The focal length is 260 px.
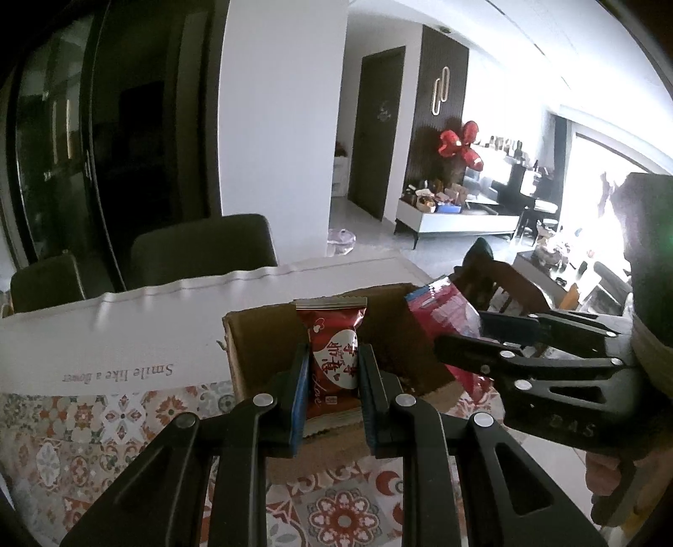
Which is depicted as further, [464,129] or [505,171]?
[505,171]

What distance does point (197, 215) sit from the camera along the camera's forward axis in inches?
49.41

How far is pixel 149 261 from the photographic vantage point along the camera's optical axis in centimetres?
49.8

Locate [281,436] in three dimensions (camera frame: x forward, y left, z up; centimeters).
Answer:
(6.6, 1.5, -4.4)

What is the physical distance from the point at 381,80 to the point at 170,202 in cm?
264.0

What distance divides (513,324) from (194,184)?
143.9 centimetres

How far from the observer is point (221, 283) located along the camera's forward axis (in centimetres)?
53.6

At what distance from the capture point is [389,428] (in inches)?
2.68

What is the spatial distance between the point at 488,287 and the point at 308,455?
2.219 ft

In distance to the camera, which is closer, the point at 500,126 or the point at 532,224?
the point at 500,126

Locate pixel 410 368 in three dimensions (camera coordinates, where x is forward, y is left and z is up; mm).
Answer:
(343, -110, -117)

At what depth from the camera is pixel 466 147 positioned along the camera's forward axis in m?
2.148

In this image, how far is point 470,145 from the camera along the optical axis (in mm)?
2240

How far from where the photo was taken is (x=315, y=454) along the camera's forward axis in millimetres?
181

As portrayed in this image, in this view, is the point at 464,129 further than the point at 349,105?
No

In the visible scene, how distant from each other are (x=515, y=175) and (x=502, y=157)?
0.408 meters

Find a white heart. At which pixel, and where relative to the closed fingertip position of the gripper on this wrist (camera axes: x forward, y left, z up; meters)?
(335,358), offset (-0.025, -0.001, 0.005)

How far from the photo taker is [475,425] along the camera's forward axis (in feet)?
0.200
